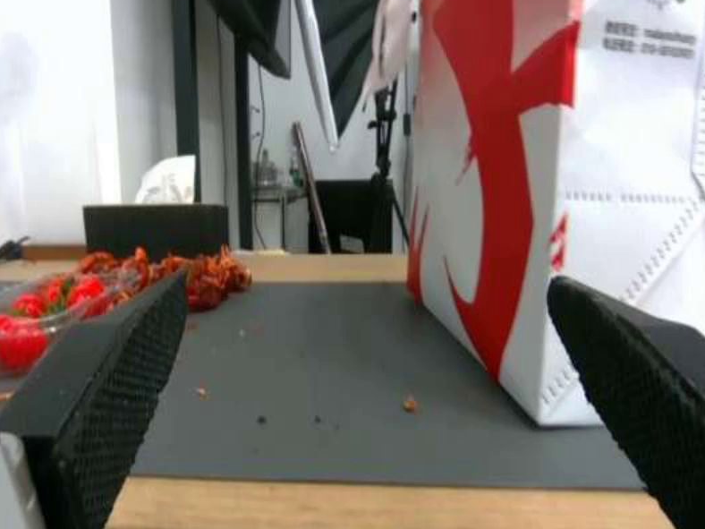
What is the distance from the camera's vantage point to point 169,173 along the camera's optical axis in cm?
75.9

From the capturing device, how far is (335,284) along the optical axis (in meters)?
0.58

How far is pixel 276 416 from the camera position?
0.812 feet

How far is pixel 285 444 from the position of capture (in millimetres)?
219

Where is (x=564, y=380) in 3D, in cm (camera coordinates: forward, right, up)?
(23.3, 11.2, -4.6)

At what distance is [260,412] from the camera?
0.827ft

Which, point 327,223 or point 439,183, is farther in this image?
point 327,223

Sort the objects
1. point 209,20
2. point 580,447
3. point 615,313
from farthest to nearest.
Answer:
point 209,20 → point 580,447 → point 615,313

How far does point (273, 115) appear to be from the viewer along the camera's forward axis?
2748 mm

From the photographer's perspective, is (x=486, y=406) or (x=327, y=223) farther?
(x=327, y=223)

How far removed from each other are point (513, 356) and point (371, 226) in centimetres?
221.8

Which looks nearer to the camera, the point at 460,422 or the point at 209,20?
the point at 460,422

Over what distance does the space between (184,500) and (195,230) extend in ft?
1.95

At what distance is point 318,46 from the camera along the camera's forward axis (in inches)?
50.08

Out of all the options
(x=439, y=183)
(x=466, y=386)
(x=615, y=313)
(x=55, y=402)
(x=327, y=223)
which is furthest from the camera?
(x=327, y=223)

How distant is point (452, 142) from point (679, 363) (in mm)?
272

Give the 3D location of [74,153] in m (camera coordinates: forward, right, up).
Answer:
(0.775, -0.519, 0.155)

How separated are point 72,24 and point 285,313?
68.8 centimetres

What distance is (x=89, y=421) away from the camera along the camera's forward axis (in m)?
0.07

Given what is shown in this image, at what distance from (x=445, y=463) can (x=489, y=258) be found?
0.12m

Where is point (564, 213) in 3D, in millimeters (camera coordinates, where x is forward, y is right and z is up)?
(230, 110, 20)

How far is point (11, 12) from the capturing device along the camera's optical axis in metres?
0.78

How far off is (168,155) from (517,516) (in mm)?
1023
